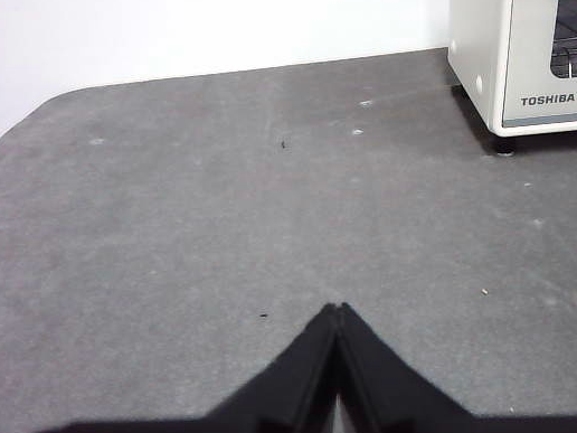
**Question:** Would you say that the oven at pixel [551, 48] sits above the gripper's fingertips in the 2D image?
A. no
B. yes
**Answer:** B

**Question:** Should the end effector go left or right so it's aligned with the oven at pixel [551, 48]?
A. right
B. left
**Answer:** A

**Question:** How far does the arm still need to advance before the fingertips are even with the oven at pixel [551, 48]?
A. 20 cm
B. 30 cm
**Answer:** B

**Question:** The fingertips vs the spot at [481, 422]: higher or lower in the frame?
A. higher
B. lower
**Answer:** A

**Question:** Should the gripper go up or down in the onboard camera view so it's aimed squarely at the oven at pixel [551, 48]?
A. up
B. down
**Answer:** A

